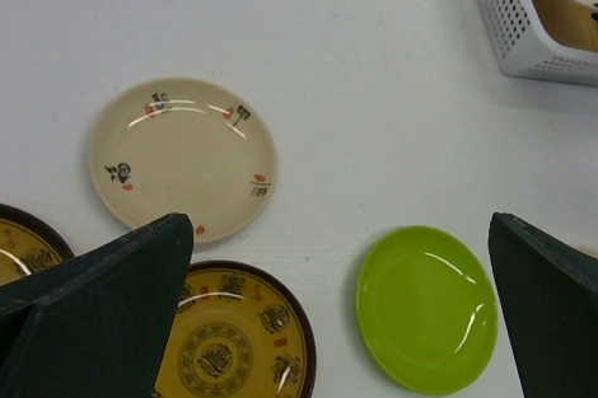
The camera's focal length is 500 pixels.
how far from the lime green plate located at [430, 305] are the gripper tips right now
[inches] Use a full sentence. The gap between the jaw tips and the lime green plate located at [430, 305] is about 13.3 inches.
How much lateral travel brings the tool tip in line with the round brown-gold plate located at [223, 360]? [inches] Use a full sentence. To be in line with the round brown-gold plate located at [223, 360], the fingertips should slide 3.8 inches left.
Along the approach direction, how far must the gripper still advance to reach the round brown-gold plate located at [223, 360]? [inches] Use a full sentence. For the fingertips to be even with the round brown-gold plate located at [223, 360], the arm must advance 1.6 inches.
